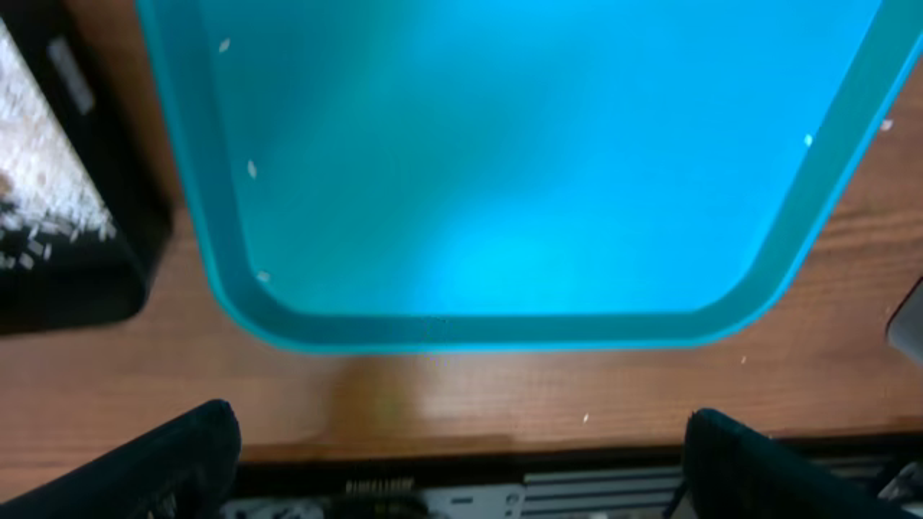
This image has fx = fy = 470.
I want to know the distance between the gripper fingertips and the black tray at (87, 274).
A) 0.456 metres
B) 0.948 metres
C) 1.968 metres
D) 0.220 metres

D)

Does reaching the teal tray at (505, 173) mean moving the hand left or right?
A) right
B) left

A)

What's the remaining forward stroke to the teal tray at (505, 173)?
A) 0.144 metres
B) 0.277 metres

A)

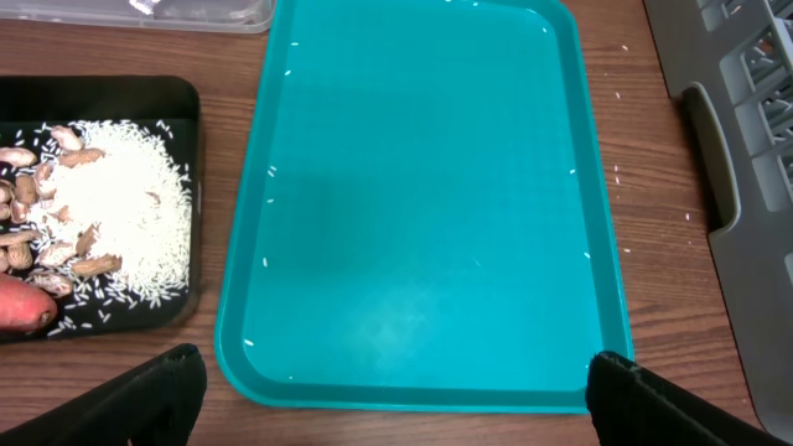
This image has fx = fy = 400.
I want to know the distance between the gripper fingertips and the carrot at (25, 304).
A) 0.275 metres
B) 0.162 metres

A)

